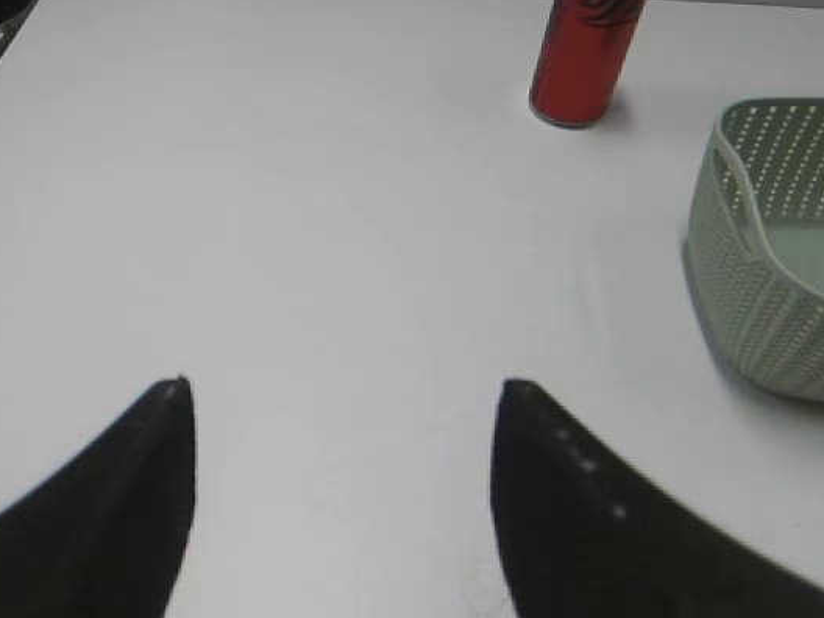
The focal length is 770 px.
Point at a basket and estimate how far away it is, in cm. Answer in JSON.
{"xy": [734, 244], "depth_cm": 37.1}
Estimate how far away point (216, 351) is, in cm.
40.4
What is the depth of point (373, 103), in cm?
55.0
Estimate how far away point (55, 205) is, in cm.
47.4
